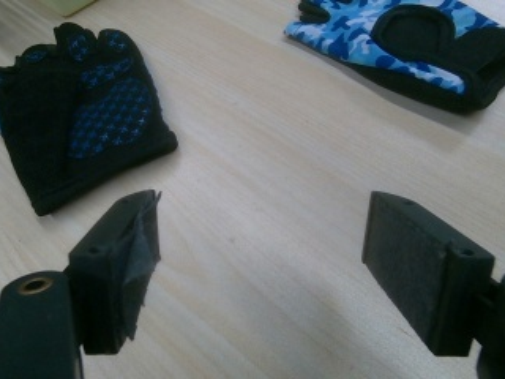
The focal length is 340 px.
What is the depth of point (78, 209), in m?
0.158
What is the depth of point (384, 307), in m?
0.127
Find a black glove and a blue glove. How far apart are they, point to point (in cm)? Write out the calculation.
Black glove: at (76, 111), depth ≈ 17.5 cm
Blue glove: at (417, 40), depth ≈ 18.5 cm
Difference in the image plane ≈ 18.5 cm
Depth difference = 18.5 - 17.5 = 1.0 cm
Distance = √(difference in the image plane² + depth difference²) = √(18.5² + 1.0²) = 18.5 cm
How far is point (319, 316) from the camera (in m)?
0.127
